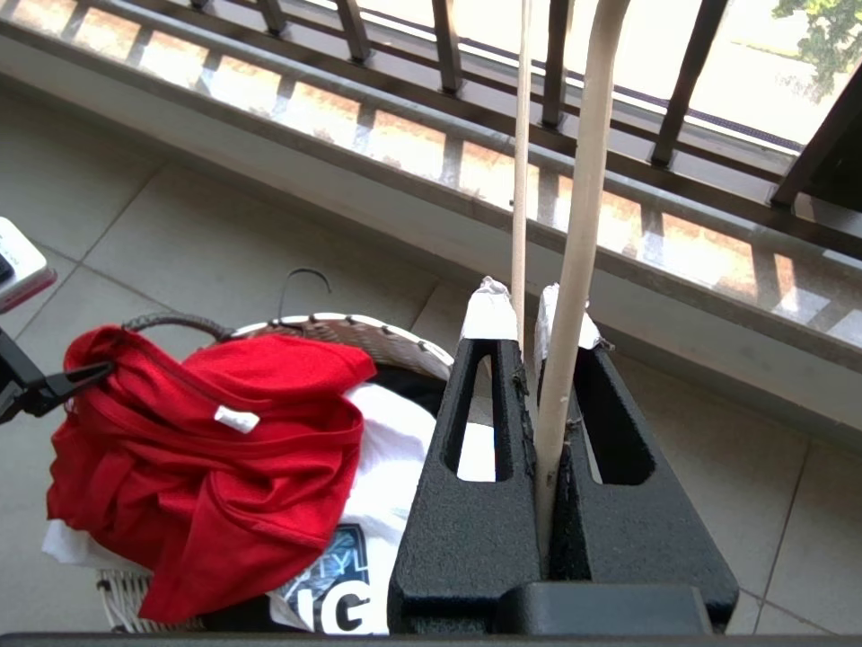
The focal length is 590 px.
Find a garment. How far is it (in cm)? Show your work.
Location: (207, 446)
Edges: (55, 452), (345, 498)
Apparent size = sqrt((345 - 55)^2 + (498 - 452)^2) = 294 px
Real size: about 22.3 cm
Distance from the camera = focal length * real size / apparent size = 590 * 22.3 / 294 = 44.8 cm
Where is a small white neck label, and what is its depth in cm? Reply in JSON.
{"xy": [240, 420], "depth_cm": 43.9}
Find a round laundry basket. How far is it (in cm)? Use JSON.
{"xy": [395, 347], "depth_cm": 54.6}
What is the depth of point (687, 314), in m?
0.669
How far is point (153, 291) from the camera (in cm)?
97.2
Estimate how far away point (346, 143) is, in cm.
71.5
